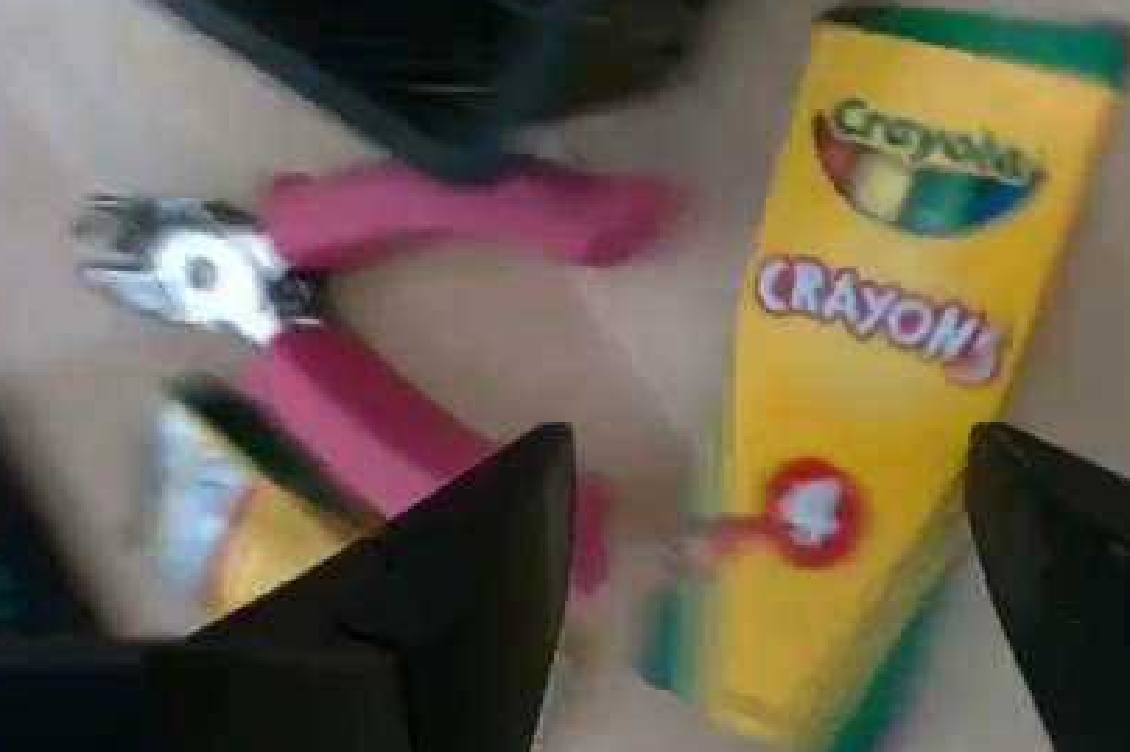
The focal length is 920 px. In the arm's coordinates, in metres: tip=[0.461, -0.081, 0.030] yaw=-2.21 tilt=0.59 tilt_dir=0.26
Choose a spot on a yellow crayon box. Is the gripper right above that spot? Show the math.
Yellow crayon box: at (902, 387)
Spot straight below the gripper: (826, 436)
Error right in the image ≈ 0.010 m
Error up in the image ≈ 0.007 m
Image right, in the arm's axes = (cos(yaw), sin(yaw)) = (cos(-2.21), sin(-2.21)) = (-0.597, -0.803)
Image up, in the arm's axes = (-sin(yaw), cos(yaw)) = (0.803, -0.597)
Move = error right × image right + error up × image up = 0.010 × (-0.597, -0.803) + 0.007 × (0.803, -0.597) = (0.000, -0.012) m
Target = tip + move = (0.461, -0.081) + (0.000, -0.012) = (0.461, -0.093) m
Length of the move = √(0.000² + (-0.012)²) = 0.012 m
Lined up (within 0.02 m)? 0.012 < 0.02, so yes
